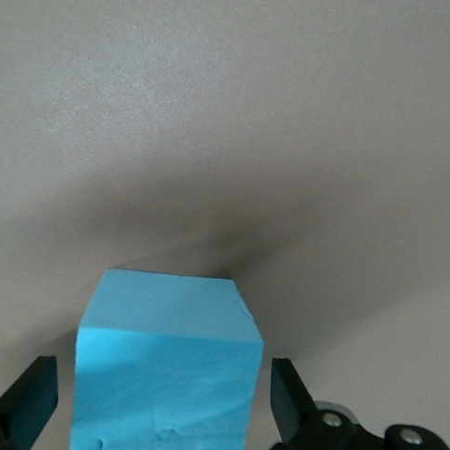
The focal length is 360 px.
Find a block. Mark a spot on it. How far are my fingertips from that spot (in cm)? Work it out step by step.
Where the fingertips would meet: pixel (165, 366), depth ≈ 16.4 cm
Block: pixel (170, 349), depth ≈ 11.9 cm
Forward = object depth − fingertip depth = 11.9 − 16.4 = -4.5 cm
Right of the fingertips ≈ 0.4 cm
Down from the fingertips ≈ -2.3 cm
Total distance = √(forward² + right² + down²) = √((-4.5)² + 0.4² + (-2.3)²) = 5.1 cm
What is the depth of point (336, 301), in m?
0.187
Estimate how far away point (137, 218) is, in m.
0.171
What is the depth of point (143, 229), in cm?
17.2
